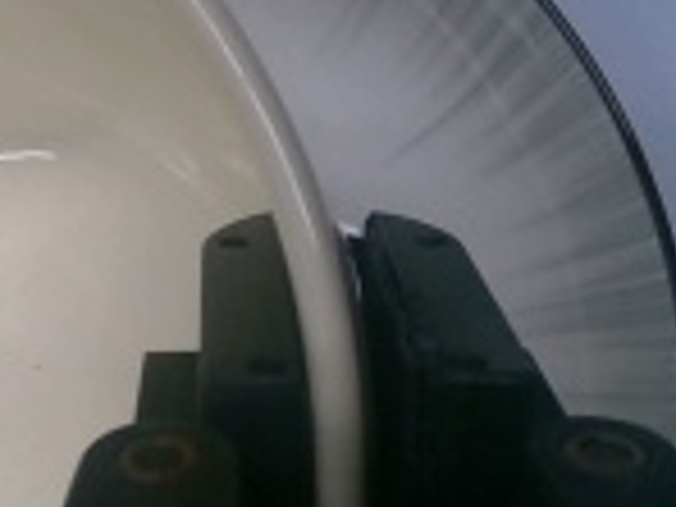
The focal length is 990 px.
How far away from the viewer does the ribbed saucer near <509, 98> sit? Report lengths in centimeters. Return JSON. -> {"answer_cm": 13.3}
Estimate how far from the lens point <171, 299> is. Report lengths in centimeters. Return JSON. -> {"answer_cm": 16.1}
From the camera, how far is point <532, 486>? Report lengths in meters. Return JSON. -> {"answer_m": 0.072}
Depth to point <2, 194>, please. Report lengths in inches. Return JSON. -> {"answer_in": 6.6}
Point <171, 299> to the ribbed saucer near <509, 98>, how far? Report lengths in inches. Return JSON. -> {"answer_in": 2.5}
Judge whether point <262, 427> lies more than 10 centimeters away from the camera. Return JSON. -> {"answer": false}
